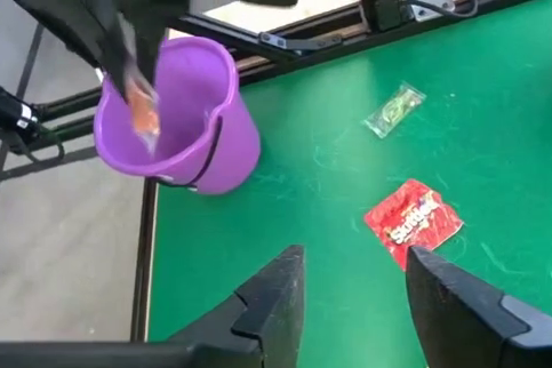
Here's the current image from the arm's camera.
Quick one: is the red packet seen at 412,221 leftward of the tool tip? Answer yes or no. no
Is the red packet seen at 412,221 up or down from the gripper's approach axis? down
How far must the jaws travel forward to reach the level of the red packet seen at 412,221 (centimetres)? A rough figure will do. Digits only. 26
